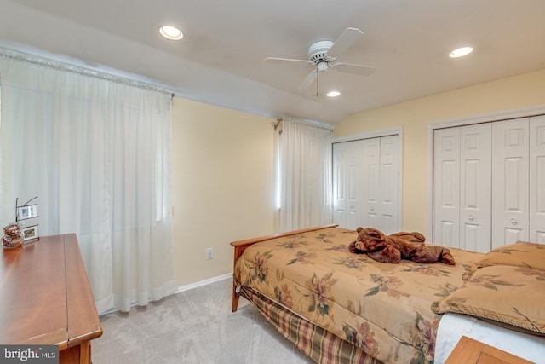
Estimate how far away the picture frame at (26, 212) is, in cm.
164.3
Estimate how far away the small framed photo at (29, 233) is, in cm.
161.3
